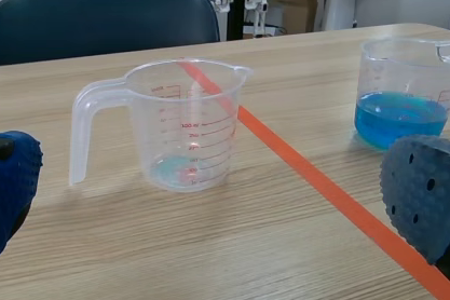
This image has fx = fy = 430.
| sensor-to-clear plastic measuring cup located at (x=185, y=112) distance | 29.6 cm |
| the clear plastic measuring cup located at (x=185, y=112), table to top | 8.3 cm |
